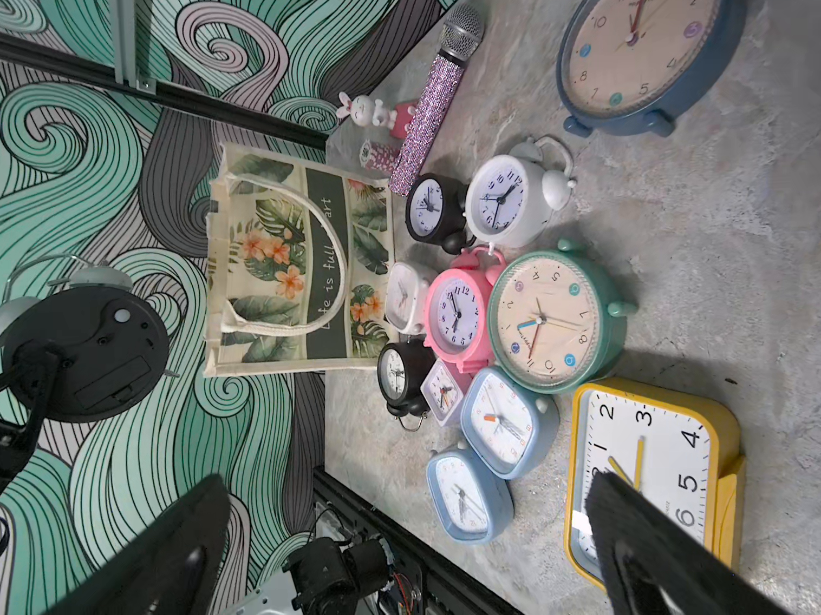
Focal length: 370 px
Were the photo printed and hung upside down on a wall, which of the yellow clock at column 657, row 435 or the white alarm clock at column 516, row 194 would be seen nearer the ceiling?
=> the yellow clock
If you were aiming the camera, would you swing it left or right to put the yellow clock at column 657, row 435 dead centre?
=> right
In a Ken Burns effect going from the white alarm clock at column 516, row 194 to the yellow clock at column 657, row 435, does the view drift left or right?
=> right
